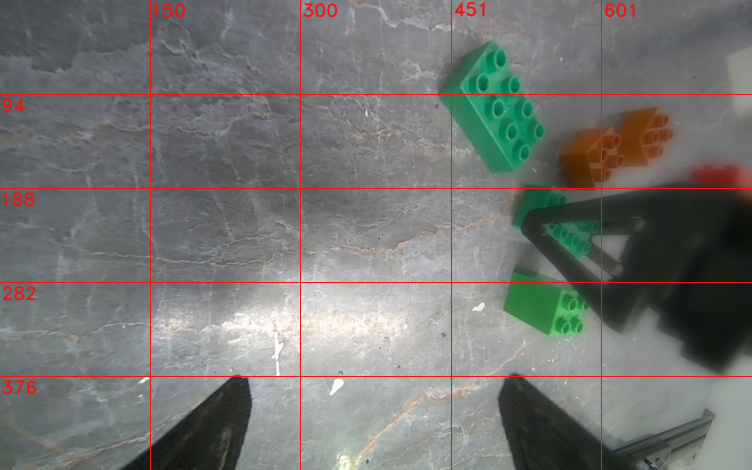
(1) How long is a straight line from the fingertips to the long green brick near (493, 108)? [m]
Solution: around 0.140 m
